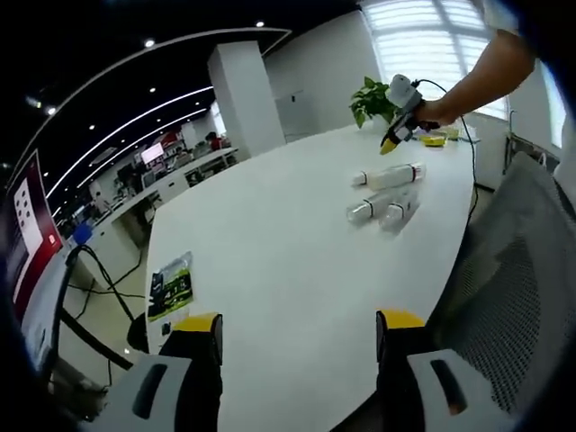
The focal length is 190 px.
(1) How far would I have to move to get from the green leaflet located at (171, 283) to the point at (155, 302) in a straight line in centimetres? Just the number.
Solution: 5.6
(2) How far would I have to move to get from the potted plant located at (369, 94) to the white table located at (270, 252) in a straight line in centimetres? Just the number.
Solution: 110.0
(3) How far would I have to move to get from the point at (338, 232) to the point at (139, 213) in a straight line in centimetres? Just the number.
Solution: 392.2
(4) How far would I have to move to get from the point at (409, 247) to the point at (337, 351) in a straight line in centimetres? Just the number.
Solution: 18.2
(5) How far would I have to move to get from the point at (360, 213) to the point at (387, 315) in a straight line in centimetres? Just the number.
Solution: 24.3
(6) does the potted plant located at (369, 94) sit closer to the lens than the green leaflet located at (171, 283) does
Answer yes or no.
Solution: No
